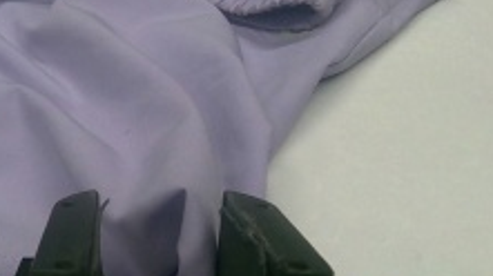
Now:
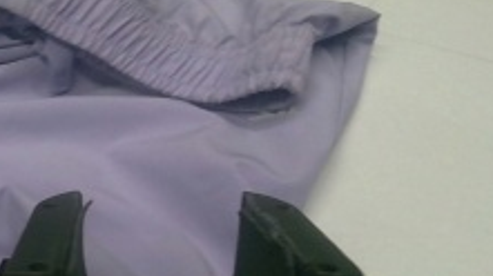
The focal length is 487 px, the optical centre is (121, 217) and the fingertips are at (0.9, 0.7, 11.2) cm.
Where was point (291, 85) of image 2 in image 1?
[315, 2]
